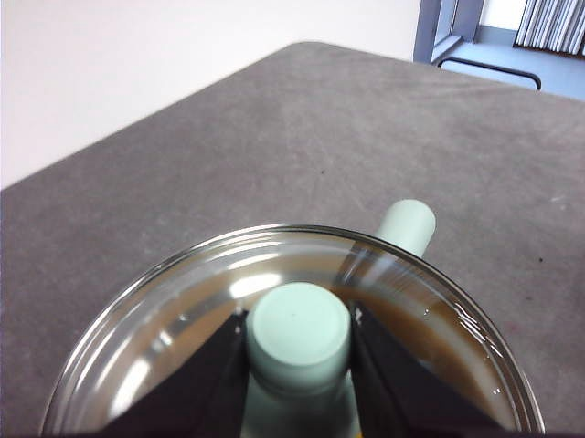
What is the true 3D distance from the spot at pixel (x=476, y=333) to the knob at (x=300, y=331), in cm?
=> That's roughly 8.8 centimeters.
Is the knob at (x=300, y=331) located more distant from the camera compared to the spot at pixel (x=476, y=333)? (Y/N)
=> N.
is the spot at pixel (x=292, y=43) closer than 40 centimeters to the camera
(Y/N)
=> N.
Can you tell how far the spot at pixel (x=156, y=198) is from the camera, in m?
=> It's 0.464 meters away.
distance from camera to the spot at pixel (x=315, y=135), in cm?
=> 55.8 centimeters from the camera.
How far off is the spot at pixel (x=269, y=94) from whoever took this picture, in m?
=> It's 0.653 meters away.
